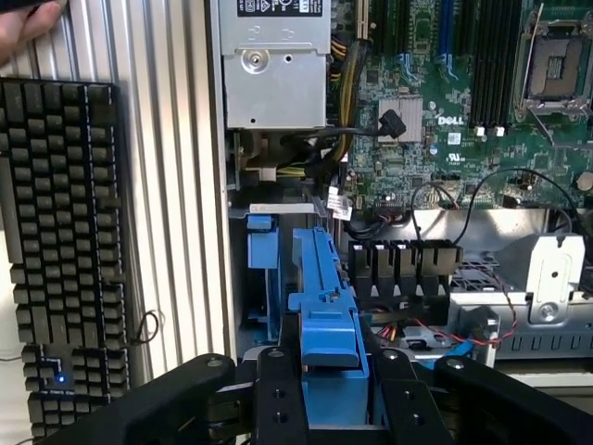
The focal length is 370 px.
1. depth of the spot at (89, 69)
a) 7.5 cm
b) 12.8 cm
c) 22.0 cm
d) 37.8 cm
d)
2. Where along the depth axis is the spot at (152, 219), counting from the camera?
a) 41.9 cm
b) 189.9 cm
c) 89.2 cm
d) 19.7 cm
a)
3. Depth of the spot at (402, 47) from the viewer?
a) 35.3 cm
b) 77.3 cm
a)
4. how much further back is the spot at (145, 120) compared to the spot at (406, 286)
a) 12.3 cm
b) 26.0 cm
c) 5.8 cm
c)
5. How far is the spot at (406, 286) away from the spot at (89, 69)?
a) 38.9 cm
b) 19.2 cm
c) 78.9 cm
a)
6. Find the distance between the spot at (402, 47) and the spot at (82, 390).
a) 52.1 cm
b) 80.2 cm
a)
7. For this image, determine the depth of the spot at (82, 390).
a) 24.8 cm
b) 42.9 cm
b)
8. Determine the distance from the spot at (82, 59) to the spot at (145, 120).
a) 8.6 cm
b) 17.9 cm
a)
